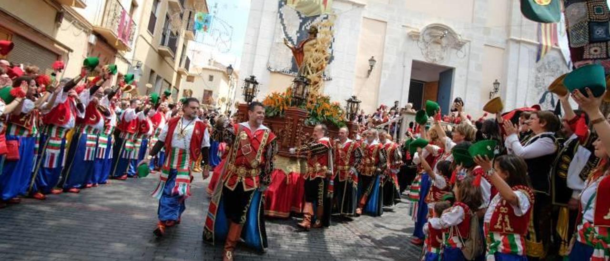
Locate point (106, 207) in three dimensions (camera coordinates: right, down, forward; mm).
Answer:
(-3445, 1333, 6332)

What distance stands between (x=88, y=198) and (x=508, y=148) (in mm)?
6947

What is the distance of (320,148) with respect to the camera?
22.3 ft

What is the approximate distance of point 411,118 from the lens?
655 inches

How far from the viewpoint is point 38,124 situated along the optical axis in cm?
604

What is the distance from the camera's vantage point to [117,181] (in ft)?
29.7

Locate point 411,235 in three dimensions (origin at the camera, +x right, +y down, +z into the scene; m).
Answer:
(2.13, 2.09, 7.32)

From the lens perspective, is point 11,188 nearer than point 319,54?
Yes

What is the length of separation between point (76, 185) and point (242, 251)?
14.4 feet

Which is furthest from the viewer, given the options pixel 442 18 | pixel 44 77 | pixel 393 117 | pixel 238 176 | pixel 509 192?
pixel 442 18

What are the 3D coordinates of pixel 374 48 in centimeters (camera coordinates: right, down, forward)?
(402, -470, 2105)

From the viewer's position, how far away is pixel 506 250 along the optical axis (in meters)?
3.07

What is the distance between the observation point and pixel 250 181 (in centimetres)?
470

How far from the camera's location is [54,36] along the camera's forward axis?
1263 centimetres

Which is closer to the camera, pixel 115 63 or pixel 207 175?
pixel 207 175

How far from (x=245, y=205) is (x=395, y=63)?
18.1m

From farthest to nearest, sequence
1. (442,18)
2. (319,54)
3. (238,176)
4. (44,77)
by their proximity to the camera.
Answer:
(442,18) > (319,54) > (44,77) > (238,176)

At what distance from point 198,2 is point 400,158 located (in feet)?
80.7

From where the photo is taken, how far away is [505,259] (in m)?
3.07

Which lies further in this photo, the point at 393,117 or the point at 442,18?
the point at 442,18

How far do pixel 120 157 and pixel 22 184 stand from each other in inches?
143

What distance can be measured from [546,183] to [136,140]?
9.58 meters

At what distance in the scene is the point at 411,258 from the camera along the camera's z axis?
18.5ft
